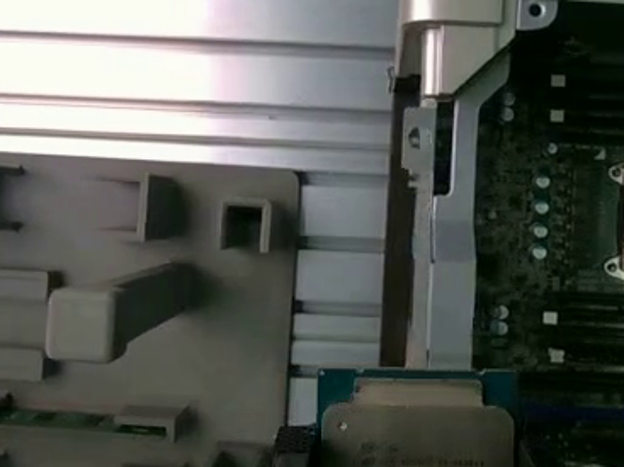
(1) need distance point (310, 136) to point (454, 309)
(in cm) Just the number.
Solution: 20.2
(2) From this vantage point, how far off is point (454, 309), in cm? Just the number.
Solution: 24.5
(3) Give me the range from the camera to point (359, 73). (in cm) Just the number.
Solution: 41.5
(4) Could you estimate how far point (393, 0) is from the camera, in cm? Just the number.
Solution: 41.0
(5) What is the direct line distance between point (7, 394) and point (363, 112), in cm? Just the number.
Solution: 27.7
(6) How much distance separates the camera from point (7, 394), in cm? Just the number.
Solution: 43.4
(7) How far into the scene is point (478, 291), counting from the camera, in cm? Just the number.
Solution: 39.2
